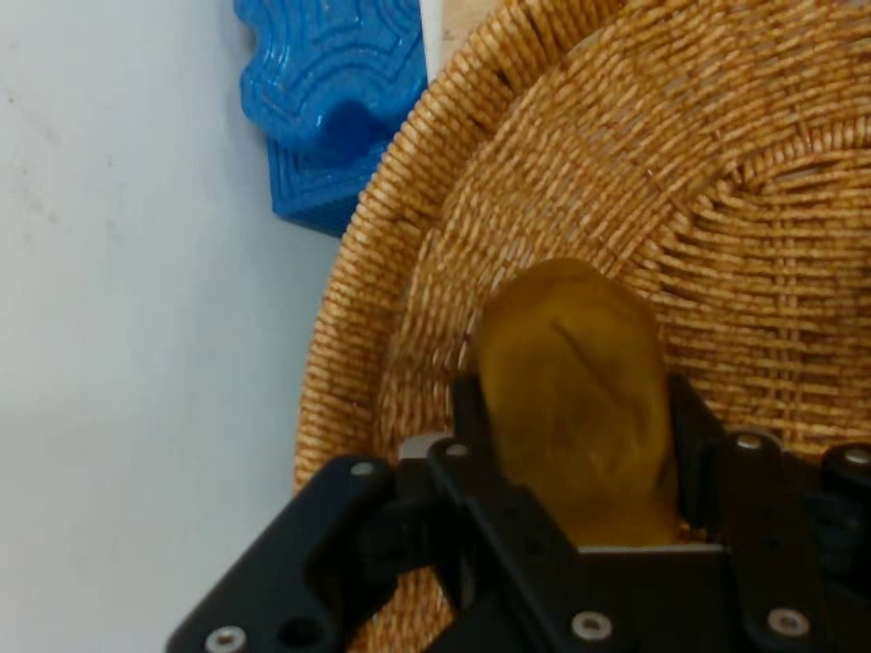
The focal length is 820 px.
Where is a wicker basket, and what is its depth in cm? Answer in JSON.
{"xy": [675, 143], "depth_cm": 22.5}
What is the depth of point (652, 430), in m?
0.167
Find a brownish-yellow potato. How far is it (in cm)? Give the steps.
Position in the image: (566, 346)
Edges: (490, 414), (667, 395)
Apparent span = sqrt((667 - 490)^2 + (414 - 395)^2) = 178 px
Physical span: about 3.7 cm
Distance = focal length * physical span / apparent span = 820 * 3.7 / 178 = 17.0 cm
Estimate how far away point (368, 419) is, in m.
0.213
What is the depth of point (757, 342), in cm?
22.1
